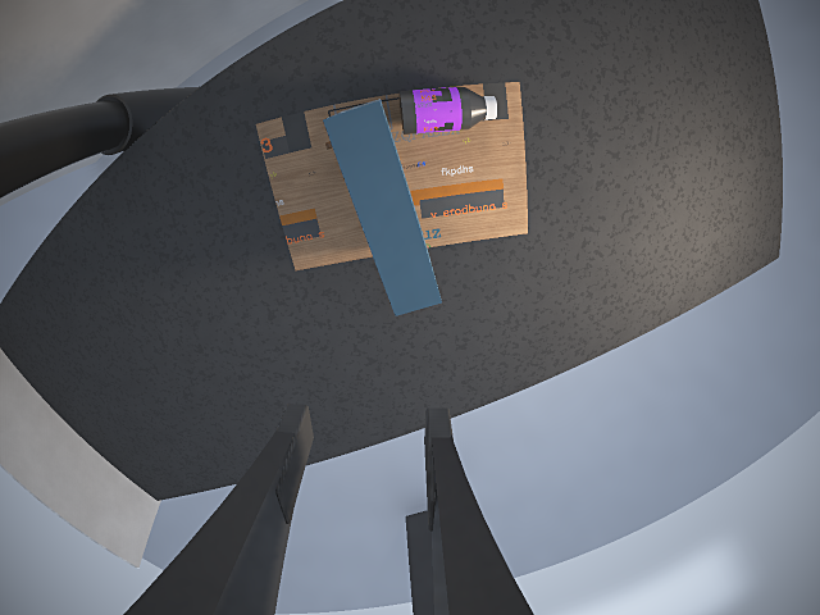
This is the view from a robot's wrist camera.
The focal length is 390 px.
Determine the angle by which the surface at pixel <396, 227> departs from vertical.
Around 90 degrees
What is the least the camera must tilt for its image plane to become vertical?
Around 58 degrees
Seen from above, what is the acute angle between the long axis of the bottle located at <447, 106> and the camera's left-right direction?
Around 5 degrees
